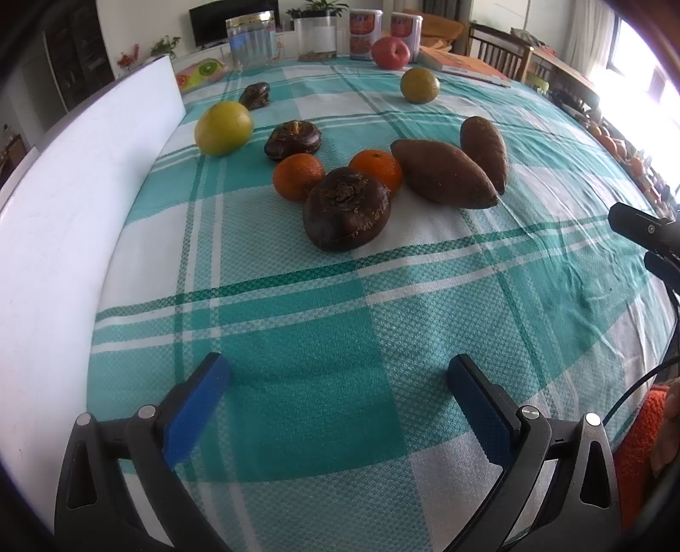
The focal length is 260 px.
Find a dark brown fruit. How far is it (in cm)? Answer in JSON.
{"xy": [345, 209], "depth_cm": 12.6}
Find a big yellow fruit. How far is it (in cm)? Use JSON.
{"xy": [223, 129], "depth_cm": 17.1}
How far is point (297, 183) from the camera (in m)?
0.146
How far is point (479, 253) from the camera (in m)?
0.142
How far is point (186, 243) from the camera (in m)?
0.149
